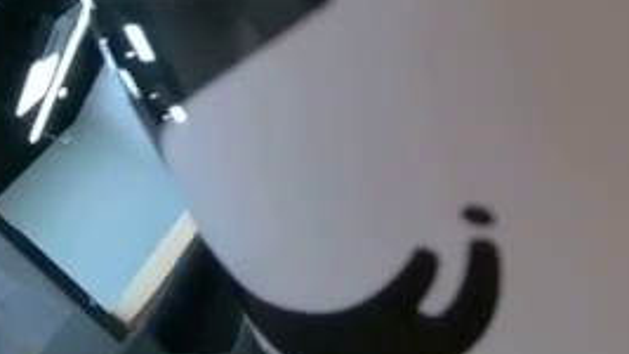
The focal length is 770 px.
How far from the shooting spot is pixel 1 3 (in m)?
3.61

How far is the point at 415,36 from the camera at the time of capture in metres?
0.05

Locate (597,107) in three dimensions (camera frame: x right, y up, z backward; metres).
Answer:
(0.017, 0.004, -0.044)

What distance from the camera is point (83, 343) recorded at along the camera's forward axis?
677mm

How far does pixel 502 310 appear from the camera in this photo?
55mm

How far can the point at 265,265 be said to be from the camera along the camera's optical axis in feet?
0.21

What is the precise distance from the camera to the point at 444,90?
4.7cm

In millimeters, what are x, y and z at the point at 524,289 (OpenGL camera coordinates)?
(15, -8, -53)

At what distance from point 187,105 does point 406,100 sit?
0.056 ft

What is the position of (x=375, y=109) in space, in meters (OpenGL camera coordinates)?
(0.004, 0.004, -0.050)

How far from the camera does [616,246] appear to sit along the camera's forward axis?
4.9cm

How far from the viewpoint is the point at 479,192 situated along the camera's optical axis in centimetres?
5.0

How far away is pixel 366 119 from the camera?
5.0cm

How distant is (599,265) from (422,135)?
0.050 feet
